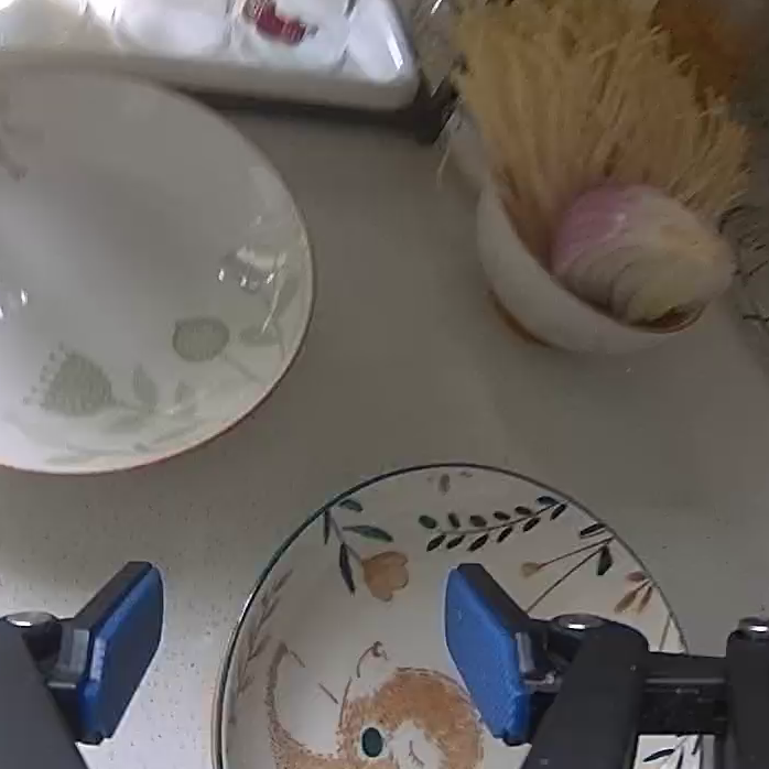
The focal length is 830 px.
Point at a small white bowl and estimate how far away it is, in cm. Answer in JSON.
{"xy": [524, 286], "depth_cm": 32.1}
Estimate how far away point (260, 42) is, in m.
0.39
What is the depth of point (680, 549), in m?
0.35
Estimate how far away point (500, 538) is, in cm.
29.0
